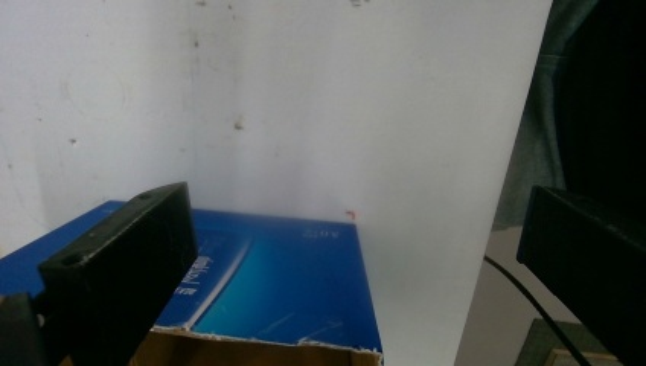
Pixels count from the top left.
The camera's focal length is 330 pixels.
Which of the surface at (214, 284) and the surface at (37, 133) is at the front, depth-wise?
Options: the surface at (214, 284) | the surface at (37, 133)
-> the surface at (214, 284)
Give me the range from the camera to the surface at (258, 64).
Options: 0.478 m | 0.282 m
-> 0.282 m
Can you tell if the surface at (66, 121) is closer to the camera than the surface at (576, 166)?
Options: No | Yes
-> Yes
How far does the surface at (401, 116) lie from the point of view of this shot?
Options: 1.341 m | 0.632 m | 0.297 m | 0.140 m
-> 0.297 m
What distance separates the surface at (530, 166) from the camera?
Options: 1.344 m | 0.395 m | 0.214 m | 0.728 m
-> 0.395 m
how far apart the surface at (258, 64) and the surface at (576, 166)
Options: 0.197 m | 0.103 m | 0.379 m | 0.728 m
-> 0.379 m
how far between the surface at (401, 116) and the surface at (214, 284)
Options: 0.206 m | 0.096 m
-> 0.206 m
